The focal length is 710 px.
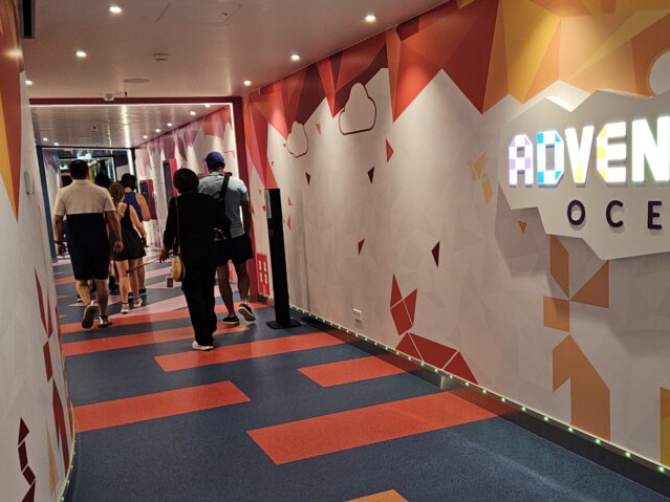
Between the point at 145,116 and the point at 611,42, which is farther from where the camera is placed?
the point at 145,116

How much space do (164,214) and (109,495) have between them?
1326cm

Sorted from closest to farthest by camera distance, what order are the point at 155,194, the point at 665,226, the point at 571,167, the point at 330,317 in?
the point at 665,226 → the point at 571,167 → the point at 330,317 → the point at 155,194

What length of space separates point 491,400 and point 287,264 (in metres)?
4.17

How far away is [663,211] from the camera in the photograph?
3109 millimetres

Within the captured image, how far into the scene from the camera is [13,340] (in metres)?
2.84

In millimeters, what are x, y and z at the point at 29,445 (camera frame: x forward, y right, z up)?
(2899, -1236, -794)

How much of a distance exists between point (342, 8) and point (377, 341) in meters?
2.77

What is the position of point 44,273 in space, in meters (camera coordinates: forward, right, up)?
(3.76, -1.50, -0.12)

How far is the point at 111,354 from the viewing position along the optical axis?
6726mm

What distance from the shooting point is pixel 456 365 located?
4979 mm

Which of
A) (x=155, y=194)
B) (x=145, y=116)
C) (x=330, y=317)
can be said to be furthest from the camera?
(x=155, y=194)

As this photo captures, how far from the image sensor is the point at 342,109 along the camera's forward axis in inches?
255

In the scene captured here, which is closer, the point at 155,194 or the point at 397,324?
the point at 397,324

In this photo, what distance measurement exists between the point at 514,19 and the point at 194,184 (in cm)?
347

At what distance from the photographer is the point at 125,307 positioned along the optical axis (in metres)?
8.93

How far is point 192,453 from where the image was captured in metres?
4.16

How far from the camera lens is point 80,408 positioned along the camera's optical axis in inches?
204

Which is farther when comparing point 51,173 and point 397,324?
point 51,173

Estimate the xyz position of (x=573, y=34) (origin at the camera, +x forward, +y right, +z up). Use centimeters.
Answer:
(366, 122, 110)

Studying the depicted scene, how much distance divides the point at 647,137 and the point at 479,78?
4.93 ft

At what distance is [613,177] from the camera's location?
11.1 ft

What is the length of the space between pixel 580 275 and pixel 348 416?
5.95 ft
